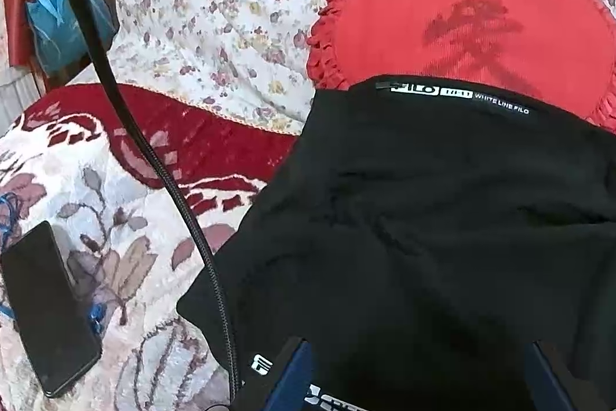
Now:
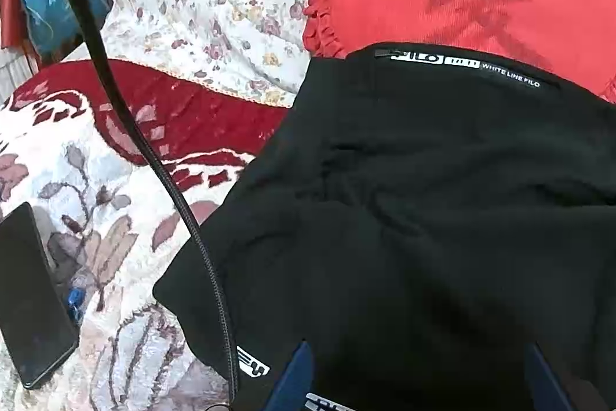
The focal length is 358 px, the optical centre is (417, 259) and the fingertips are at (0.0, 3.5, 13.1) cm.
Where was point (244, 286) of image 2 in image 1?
[266, 304]
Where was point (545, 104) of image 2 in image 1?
[534, 131]
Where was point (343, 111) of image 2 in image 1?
[348, 141]
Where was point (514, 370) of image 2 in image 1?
[511, 374]
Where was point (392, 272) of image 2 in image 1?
[396, 288]
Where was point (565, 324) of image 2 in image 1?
[551, 333]
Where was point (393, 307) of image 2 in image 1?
[398, 319]
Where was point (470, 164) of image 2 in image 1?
[465, 189]
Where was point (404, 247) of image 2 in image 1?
[407, 266]
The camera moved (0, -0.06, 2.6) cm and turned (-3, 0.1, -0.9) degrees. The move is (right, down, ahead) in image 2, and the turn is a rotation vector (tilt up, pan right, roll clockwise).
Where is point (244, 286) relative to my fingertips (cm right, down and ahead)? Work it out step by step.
In image 1: (266, 304)
Lens distortion: too large to triangulate
Depth by eye ≈ 17.6 cm
Right of the camera ≈ -9.3 cm
Down from the camera ≈ 1.5 cm
Offset = (right, down, depth) − fingertips = (-9.3, 1.5, 17.6) − (0.0, 3.5, 13.1) = (-9.3, -2.0, 4.5) cm
If I closed now, would that point be between the fingertips? no
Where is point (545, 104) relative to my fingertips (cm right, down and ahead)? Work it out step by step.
In image 1: (534, 131)
Lens distortion: too large to triangulate
Depth by eye ≈ 27.6 cm
Right of the camera ≈ 11.1 cm
Down from the camera ≈ -13.4 cm
Offset = (right, down, depth) − fingertips = (11.1, -13.4, 27.6) − (0.0, 3.5, 13.1) = (11.1, -16.9, 14.5) cm
If I closed now, would that point be between the fingertips? no
